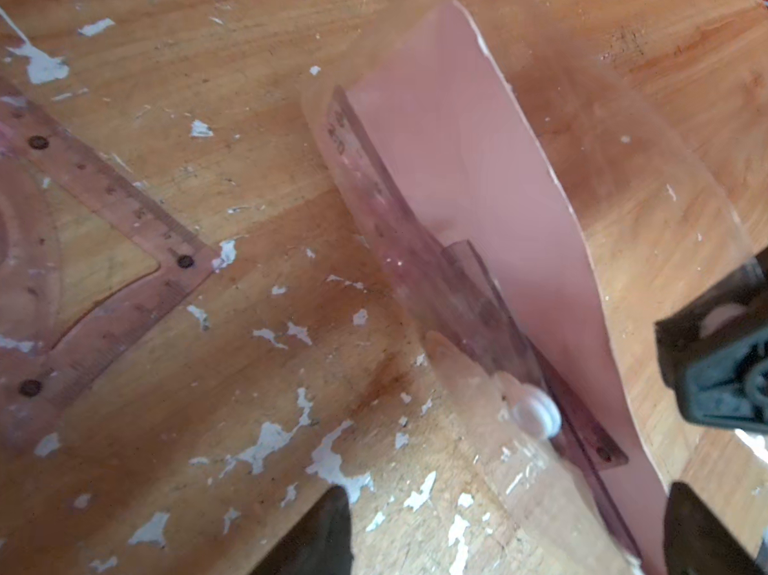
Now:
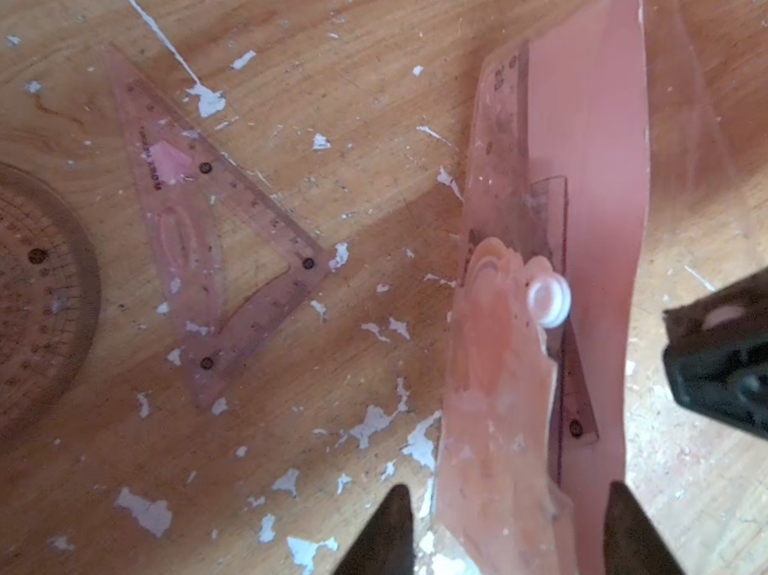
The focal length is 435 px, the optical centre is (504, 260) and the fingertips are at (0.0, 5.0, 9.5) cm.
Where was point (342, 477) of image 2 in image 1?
[229, 512]
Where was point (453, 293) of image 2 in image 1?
[360, 294]
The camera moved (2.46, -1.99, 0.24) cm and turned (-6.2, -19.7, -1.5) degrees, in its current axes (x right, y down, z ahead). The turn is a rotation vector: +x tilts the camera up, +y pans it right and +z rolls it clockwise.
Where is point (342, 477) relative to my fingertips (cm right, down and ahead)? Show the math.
In image 1: (229, 512)
Lens distortion: small
With the camera's turn undone = (229, 512) rotated by (6.2, 19.7, 1.5) degrees = (410, 420)
Disparity in x = 410 - 342 = 68 px
Pixels from centre = 410 - 504 = -94 px
Depth = (focal length * move right - pixels from centre * move ahead) / disparity = (435 * 2.46 - (-94) * 0.24) / 68 = (1070.1 - (-22.56)) / 68 = 1092.66 / 68 = 16.1 cm
Right of the camera ≈ -6.0 cm
Down from the camera ≈ 7.5 cm
From the fingertips = (right, down, depth) - fingertips = (-6.0, 7.5, 16.1) - (0.0, 5.0, 9.5) = (-6.0, 2.5, 6.6) cm
Between the fingers? no
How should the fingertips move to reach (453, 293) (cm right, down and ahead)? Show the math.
In image 1: (360, 294)
Lens distortion: small
With the camera's turn undone = (360, 294) rotated by (6.2, 19.7, 1.5) degrees = (515, 244)
Disparity in x = 515 - 453 = 62 px
Pixels from centre = 515 - 504 = 11 px
Depth = (focal length * move right - pixels from centre * move ahead) / disparity = (435 * 2.46 - 11 * 0.24) / 62 = (1070.1 - 2.64) / 62 = 1067.46 / 62 = 17.2 cm
Right of the camera = (x - centre x) * depth / focal length = (453 - 504) * 17.2 / 435 = -2.0 cm
Down from the camera = (y - centre y) * depth / focal length = (293 - 260) * 17.2 / 435 = 1.3 cm
From the fingertips = (right, down, depth) - fingertips = (-2.0, 1.3, 17.2) - (0.0, 5.0, 9.5) = (-2.0, -3.7, 7.7) cm
Between the fingers? no
